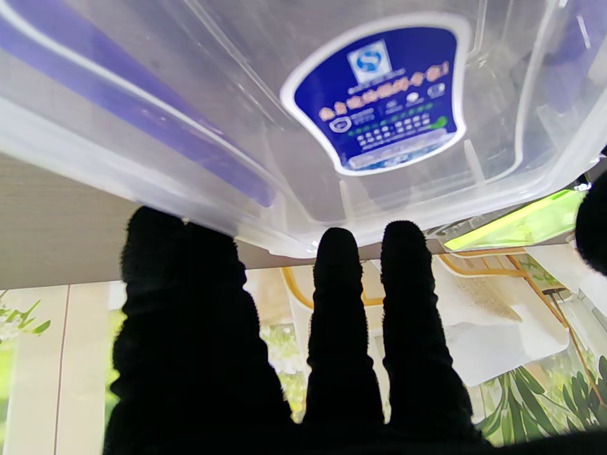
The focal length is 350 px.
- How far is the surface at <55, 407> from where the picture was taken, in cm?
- 34.2 centimetres.
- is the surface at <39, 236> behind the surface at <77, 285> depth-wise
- No.
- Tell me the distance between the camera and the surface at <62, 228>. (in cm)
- 25.4 centimetres.
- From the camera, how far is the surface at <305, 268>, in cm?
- 50.9 centimetres.
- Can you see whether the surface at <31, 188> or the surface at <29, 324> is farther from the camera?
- The surface at <29, 324>.
